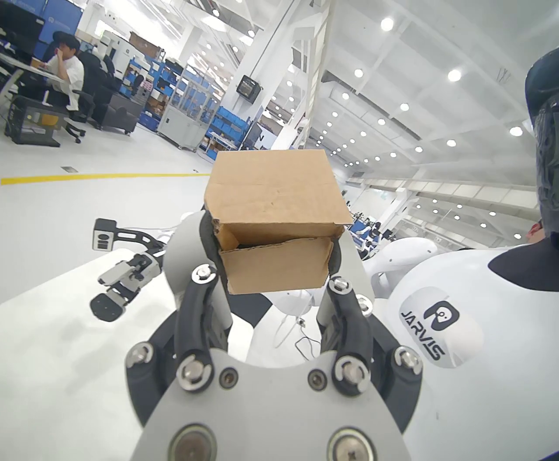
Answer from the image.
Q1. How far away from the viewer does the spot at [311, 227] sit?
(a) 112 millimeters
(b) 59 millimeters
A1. a

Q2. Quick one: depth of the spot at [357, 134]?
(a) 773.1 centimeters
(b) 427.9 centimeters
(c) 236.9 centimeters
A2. a

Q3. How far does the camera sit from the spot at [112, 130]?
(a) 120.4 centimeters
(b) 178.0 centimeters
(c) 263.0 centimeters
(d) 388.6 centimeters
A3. d

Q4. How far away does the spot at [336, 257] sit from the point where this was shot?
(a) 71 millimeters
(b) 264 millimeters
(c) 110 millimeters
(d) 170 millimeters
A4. c

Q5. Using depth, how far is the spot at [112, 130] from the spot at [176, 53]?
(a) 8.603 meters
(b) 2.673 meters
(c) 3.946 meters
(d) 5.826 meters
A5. c

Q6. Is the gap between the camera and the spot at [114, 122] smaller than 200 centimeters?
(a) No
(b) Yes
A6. a

